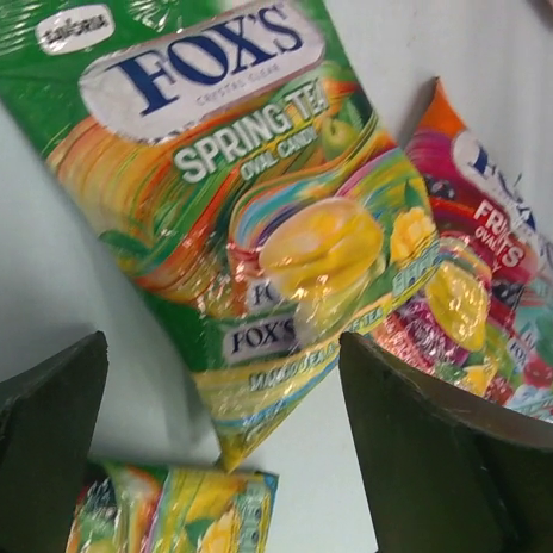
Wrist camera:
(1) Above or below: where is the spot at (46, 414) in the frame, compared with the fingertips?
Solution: below
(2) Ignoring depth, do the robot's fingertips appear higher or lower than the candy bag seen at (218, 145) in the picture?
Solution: lower
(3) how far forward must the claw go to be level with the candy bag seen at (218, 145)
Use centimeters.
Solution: about 4.6 centimetres
